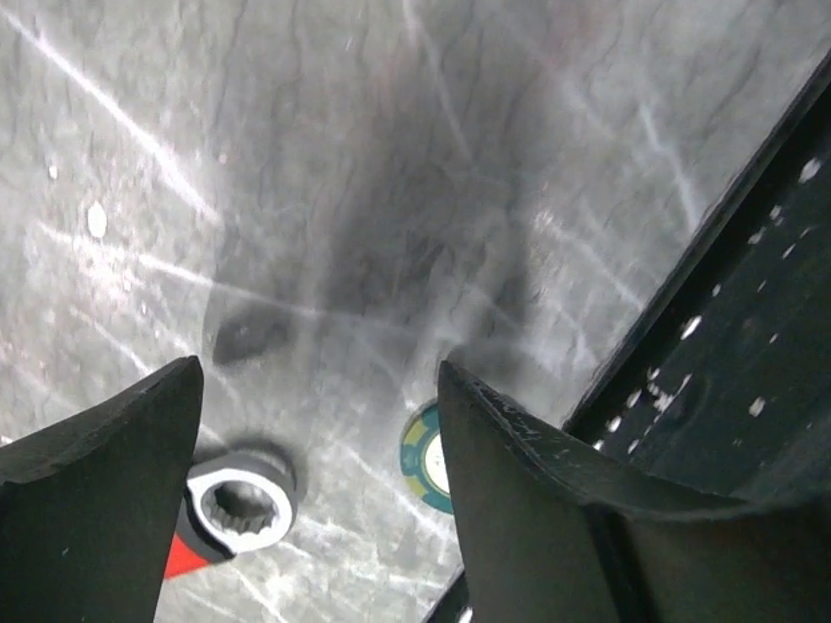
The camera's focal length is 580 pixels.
<question>Relative to my fingertips, how far to the side is the green poker chip? No need to be exact.</question>
<answer>About 3 cm right.</answer>
